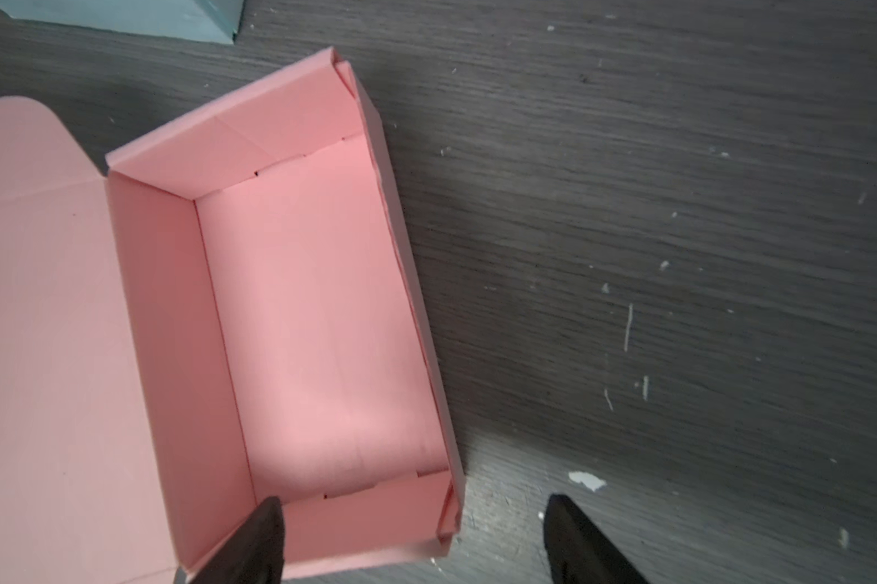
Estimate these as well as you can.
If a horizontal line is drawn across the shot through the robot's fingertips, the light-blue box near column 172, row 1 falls above it.
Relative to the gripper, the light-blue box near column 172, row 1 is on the left.
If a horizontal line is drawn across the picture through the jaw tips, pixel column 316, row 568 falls below it.
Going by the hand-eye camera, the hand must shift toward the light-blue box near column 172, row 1 up.
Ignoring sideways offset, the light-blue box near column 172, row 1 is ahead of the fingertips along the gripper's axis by 132 millimetres.
